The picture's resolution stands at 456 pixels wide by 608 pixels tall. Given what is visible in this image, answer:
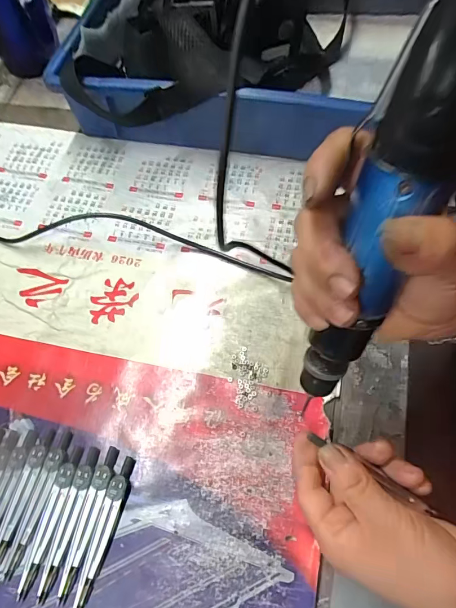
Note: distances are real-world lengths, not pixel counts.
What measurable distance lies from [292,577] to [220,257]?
0.946 ft

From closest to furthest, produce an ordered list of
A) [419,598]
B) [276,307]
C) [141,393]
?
[419,598]
[141,393]
[276,307]

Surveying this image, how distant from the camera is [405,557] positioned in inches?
7.78

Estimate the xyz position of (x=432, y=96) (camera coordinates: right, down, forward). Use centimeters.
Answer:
(7.0, -7.0, 14.9)

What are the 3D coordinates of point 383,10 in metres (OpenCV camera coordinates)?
(0.198, -0.368, 0.568)

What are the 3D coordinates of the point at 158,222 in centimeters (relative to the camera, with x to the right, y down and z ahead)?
(-7.6, -8.2, 43.8)

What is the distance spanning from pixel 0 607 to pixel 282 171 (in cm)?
47.7

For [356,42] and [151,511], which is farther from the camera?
[356,42]

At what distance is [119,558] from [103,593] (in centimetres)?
2.5

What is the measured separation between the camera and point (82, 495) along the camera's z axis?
28.7cm

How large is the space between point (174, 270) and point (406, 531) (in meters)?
0.30

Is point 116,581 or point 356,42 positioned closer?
point 116,581

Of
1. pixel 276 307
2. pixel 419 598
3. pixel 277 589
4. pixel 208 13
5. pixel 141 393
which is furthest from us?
pixel 208 13

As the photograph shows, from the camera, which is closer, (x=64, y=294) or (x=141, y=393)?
(x=141, y=393)

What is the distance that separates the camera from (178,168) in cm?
47.4

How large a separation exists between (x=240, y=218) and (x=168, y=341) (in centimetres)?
15.5

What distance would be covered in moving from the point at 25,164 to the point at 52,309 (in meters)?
0.20

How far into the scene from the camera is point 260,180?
460 mm

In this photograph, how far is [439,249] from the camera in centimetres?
16.0

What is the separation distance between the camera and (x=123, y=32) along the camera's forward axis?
51.4cm

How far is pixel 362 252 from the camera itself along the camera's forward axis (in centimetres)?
18.7

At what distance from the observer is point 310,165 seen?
0.593 ft

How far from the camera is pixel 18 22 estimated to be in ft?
1.66
